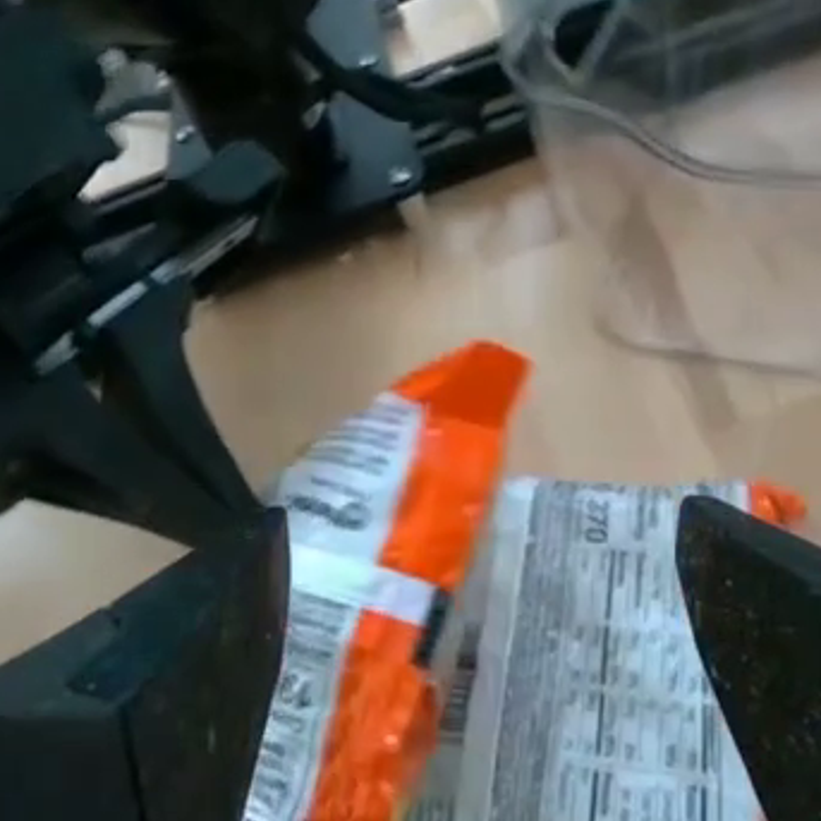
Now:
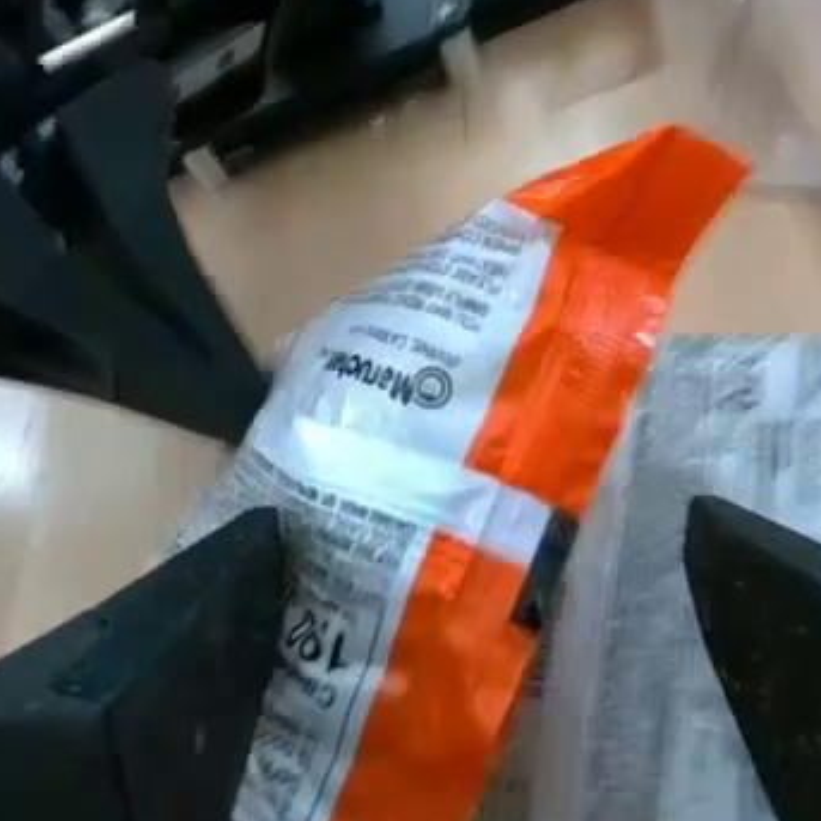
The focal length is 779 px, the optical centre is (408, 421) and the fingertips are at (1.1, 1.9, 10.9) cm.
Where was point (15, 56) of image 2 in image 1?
[86, 284]
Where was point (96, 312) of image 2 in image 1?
[140, 469]
